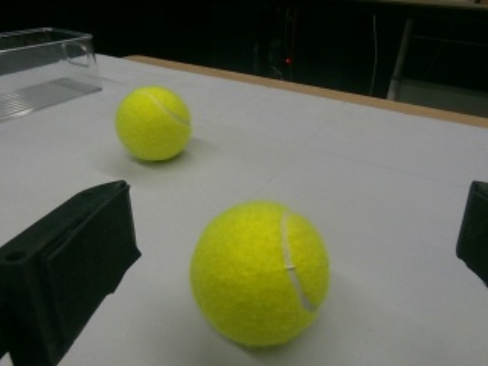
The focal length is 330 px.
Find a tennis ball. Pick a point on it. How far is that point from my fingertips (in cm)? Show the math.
Where the fingertips would meet: at (294, 202), depth ≈ 11.2 cm
Tennis ball: at (260, 260), depth ≈ 13.1 cm
Ahead = object depth − fingertip depth = 13.1 − 11.2 = 1.9 cm
Right of the fingertips ≈ -1.2 cm
Down from the fingertips ≈ 2.4 cm
Distance = √(ahead² + right² + down²) = √(1.9² + (-1.2)² + 2.4²) = 3.3 cm
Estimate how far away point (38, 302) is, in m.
0.058
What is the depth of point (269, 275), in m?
0.129
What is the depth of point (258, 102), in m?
0.438
